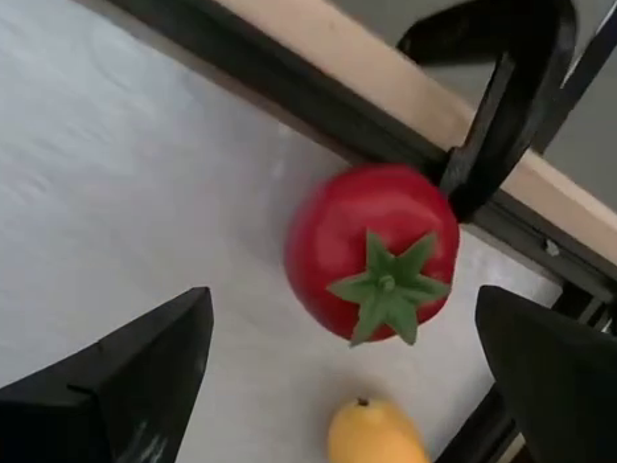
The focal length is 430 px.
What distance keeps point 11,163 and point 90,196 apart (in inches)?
1.31

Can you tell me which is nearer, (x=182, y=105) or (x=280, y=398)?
(x=182, y=105)

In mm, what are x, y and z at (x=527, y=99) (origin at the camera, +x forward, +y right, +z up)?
(165, 85, 51)

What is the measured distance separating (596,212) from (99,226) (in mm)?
245

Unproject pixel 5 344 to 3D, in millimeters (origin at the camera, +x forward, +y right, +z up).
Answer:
(200, -144, -54)

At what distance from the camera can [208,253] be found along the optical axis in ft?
0.667

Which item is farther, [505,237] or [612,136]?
[612,136]

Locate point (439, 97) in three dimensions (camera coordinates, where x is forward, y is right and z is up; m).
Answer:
(0.185, 0.057, 0.058)

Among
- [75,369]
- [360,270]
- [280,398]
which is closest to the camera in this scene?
[75,369]

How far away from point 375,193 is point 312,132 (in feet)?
0.194

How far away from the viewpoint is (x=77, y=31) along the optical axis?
16.7 cm

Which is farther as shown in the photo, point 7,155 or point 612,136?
point 612,136

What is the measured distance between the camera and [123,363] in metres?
0.067

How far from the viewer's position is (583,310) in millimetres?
233

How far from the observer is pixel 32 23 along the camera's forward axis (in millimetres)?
164

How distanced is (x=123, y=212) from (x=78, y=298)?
0.048m

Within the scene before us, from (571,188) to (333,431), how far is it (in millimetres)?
173

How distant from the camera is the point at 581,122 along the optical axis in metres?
1.111

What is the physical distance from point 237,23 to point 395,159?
0.281 feet

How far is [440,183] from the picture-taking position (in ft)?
0.619

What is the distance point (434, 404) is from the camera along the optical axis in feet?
0.832

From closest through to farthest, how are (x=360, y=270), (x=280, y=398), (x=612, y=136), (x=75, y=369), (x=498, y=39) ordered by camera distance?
(x=75, y=369) → (x=360, y=270) → (x=498, y=39) → (x=280, y=398) → (x=612, y=136)

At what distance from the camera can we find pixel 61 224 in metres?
0.188
